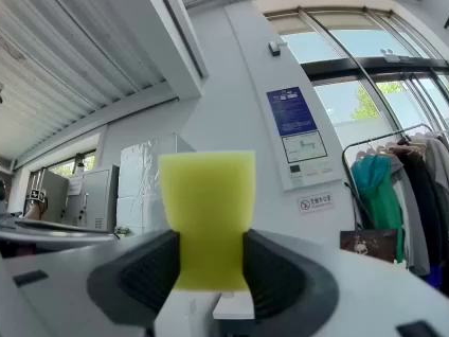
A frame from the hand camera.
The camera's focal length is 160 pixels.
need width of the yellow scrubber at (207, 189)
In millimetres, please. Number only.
55
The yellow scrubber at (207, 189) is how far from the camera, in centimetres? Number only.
10.0
